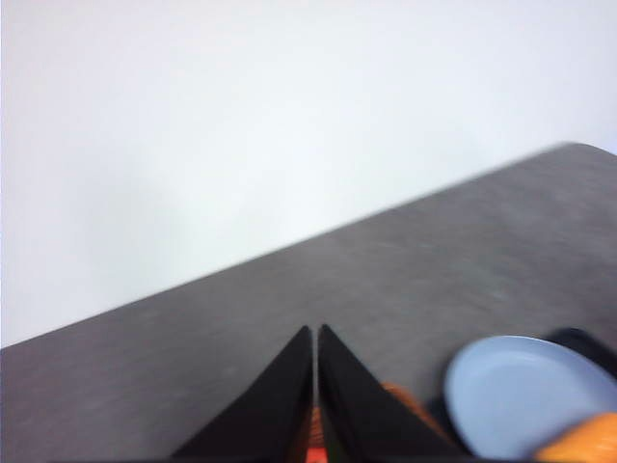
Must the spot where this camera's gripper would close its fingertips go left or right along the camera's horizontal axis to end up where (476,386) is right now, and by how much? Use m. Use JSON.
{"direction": "right", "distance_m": 0.200}

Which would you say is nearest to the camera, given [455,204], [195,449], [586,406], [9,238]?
[195,449]

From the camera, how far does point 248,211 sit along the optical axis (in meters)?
0.74

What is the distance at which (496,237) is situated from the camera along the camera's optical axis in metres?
0.80

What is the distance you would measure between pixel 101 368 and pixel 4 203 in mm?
255

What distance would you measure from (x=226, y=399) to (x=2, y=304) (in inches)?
13.87

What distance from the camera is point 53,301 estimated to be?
65.7 centimetres

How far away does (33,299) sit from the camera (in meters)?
0.64

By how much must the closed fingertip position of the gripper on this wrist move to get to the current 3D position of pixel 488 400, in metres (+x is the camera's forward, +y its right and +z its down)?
(0.411, 0.208, 0.175)

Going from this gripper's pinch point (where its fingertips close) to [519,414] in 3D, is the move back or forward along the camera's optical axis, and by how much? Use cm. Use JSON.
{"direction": "forward", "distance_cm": 39.5}

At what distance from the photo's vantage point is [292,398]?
0.08 metres

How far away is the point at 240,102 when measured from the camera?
0.63 m

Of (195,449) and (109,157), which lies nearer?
(195,449)

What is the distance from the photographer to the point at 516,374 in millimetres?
562

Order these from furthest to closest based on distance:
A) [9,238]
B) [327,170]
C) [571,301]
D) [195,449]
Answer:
1. [327,170]
2. [571,301]
3. [9,238]
4. [195,449]

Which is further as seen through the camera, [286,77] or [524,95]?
[524,95]

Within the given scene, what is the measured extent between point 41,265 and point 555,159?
3.410ft

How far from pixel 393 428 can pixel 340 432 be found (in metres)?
0.02

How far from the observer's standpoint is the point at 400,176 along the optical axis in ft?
2.84

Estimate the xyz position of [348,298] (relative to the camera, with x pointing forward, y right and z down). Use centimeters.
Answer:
(69.8, 5.2, 10.6)

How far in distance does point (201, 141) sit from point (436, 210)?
0.48 metres

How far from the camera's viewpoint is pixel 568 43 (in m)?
0.89

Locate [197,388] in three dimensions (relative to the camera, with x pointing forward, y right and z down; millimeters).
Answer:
(583, -157, 207)

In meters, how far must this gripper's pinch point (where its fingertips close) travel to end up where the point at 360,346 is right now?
0.52

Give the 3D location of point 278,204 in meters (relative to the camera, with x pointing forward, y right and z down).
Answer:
(0.760, -0.065, -0.047)

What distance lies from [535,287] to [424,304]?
177mm

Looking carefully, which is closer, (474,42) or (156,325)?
(156,325)
